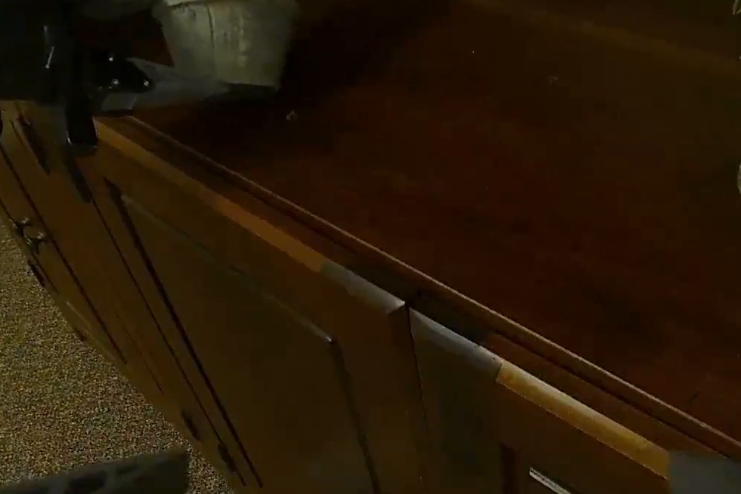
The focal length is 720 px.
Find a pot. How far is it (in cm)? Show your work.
Position in the image: (225, 38)
Edge pixels: (165, 42), (290, 39)
Size in pixels = √((290 − 165)² + (42 − 39)²) = 125 px
Actual size ≈ 8.1 cm
Depth = focal length × actual size ÷ size in pixels = 720 × 8.1 ÷ 125 = 46.7 cm
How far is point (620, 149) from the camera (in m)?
0.423
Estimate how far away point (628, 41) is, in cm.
51.6
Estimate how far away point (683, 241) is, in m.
0.362
